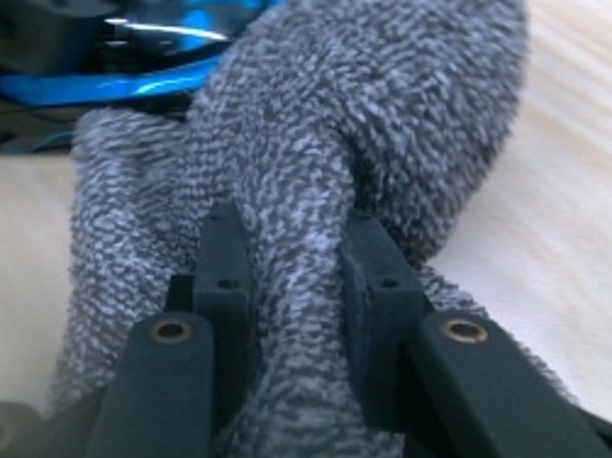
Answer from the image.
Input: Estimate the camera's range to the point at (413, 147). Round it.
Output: Somewhere near 8 centimetres.
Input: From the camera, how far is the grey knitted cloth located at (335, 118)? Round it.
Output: Approximately 8 centimetres.
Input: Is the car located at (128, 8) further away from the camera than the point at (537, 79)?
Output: no
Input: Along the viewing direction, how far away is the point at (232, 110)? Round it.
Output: About 9 centimetres.
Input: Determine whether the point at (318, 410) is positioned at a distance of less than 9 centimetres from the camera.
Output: yes
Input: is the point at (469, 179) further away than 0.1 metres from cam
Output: no
